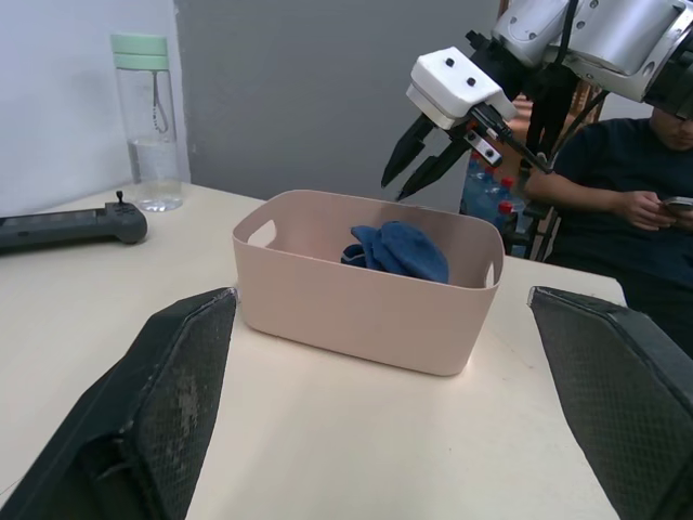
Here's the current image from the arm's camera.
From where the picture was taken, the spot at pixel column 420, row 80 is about 0.28 m away.
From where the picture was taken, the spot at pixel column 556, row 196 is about 1.12 m away.
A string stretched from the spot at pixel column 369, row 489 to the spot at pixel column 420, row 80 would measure 0.26 m.
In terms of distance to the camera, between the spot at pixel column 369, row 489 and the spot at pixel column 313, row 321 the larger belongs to the spot at pixel column 313, row 321.
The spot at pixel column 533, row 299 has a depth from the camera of 0.10 m.
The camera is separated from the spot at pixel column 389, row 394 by 0.34 m.
